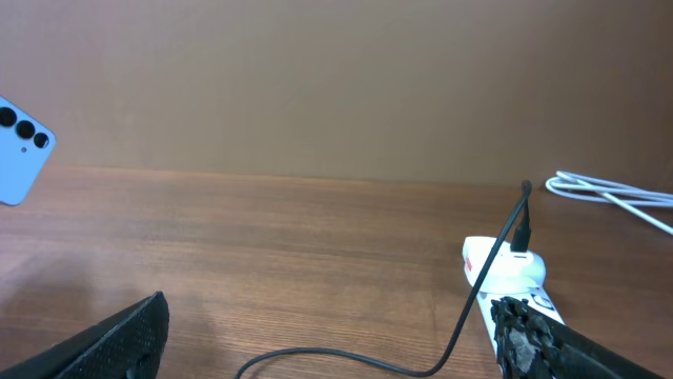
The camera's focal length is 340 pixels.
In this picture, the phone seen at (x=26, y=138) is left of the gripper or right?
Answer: I'd say left.
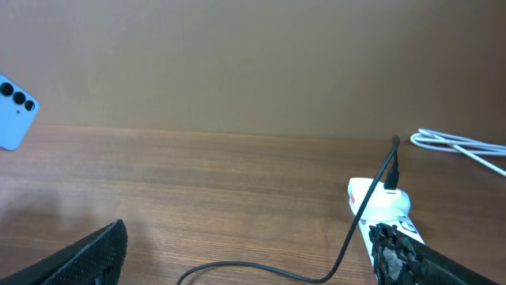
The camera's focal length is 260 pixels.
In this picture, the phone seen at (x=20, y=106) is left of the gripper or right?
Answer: I'd say left.
